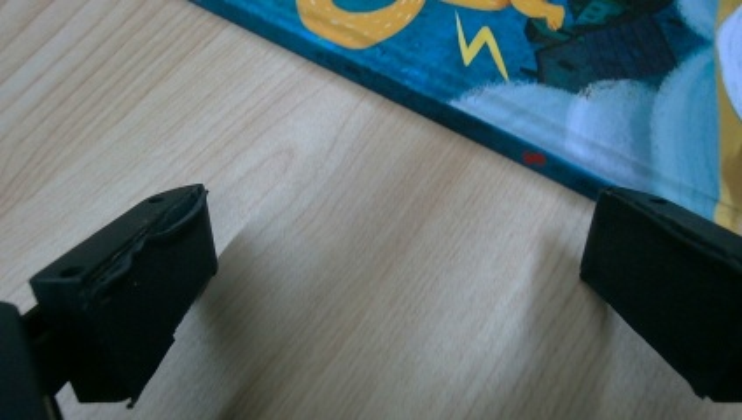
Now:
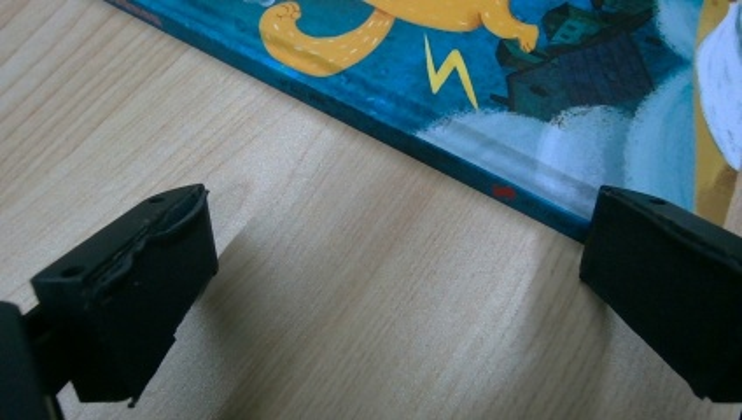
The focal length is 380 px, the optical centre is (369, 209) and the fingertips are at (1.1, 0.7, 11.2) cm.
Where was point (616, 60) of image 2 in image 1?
[640, 39]
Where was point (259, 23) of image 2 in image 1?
out of view
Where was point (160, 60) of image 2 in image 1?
[202, 34]
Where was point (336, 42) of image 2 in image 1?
[371, 17]
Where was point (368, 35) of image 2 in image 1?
[401, 12]
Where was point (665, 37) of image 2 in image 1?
[686, 19]
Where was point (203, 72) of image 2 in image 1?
[245, 46]
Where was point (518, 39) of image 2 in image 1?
[546, 18]
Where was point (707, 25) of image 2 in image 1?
[726, 9]
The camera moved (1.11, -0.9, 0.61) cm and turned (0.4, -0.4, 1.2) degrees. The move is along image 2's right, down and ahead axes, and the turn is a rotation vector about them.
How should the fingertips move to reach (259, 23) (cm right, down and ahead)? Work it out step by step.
Same point in image 1: out of view, so can't triangulate
Depth ≈ 12.0 cm
Right of the camera = (x - centre x) × depth / focal length = (259 - 369) × 12.0 / 380 = -3.5 cm
Down from the camera = (y - centre y) × depth / focal length = (23 - 209) × 12.0 / 380 = -5.9 cm
From the fingertips = (right, down, depth) - fingertips = (-3.5, -5.9, 12.0) - (1.1, 0.7, 11.2) = (-4.6, -6.6, 0.8) cm
Between the fingers? no
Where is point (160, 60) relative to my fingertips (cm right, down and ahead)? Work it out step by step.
Same point in image 1: (202, 34)
Lens distortion: small
With the camera's turn undone = (202, 34) rotated by (-0.4, 0.4, -1.2) degrees = (202, 41)
Disparity in x = 202 - 160 = 42 px
Pixels from centre = 202 - 369 = -167 px
Depth = (focal length × move right - pixels from centre × move ahead) / disparity = (380 × 1.11 - (-167) × 0.61) / 42 = (421.8 - (-101.87)) / 42 = 523.67 / 42 = 12.5 cm
Right of the camera ≈ -7.0 cm
Down from the camera ≈ -5.0 cm
From the fingertips = (right, down, depth) - fingertips = (-7.0, -5.0, 12.5) - (1.1, 0.7, 11.2) = (-8.1, -5.7, 1.3) cm
Between the fingers? no
